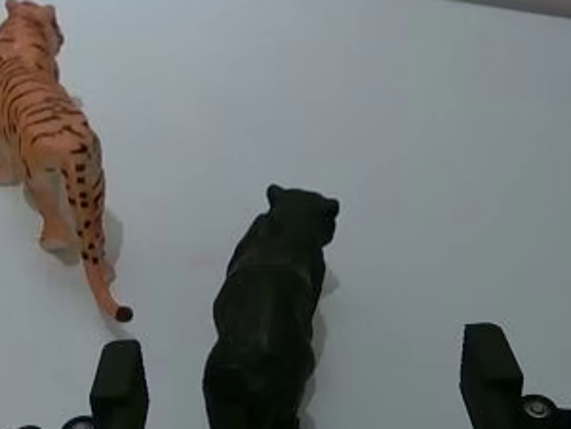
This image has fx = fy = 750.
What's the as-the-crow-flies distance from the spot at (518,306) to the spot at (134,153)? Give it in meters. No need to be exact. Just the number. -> 0.15
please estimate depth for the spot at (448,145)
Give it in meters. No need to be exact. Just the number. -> 0.31
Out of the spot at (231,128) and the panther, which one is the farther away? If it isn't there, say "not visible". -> spot at (231,128)
